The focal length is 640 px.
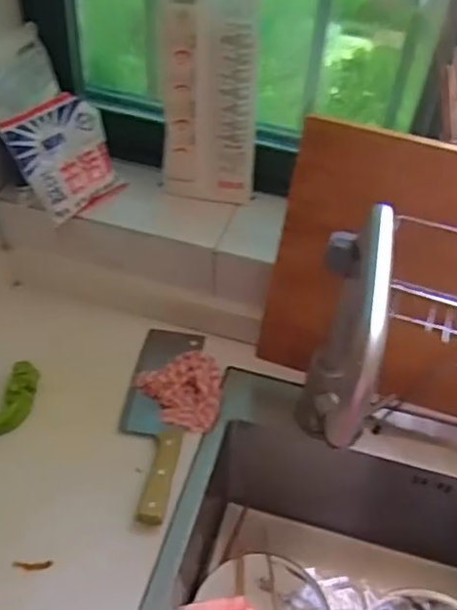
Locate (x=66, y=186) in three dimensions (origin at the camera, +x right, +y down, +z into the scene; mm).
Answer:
(-200, -146, 803)

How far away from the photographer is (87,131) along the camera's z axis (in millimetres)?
820

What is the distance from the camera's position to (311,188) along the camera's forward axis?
0.683 m

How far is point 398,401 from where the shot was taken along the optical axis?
75.4 centimetres

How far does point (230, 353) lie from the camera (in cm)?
86.6

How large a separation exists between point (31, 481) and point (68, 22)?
1.862ft

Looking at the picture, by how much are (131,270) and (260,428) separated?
32.4 cm

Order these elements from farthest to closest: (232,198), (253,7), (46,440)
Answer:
(232,198)
(46,440)
(253,7)

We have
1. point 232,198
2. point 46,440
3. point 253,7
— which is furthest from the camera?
point 232,198

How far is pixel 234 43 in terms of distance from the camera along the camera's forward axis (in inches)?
28.68

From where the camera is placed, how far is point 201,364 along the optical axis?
814 mm

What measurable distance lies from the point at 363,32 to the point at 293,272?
0.374 m

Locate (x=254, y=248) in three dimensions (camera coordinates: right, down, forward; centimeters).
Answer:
(3.6, -7.7, 86.9)

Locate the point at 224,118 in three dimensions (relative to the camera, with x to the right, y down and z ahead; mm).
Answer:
(-4, -226, 780)

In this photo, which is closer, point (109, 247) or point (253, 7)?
point (253, 7)

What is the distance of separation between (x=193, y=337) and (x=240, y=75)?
34.5cm

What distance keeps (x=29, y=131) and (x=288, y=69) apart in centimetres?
38.5

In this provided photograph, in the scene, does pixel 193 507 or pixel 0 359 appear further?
pixel 0 359

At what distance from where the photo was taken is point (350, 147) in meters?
0.657

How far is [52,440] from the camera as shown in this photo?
78.8 cm

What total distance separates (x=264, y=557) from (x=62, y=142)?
0.594 m

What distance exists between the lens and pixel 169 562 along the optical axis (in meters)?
0.675

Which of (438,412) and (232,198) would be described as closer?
(438,412)
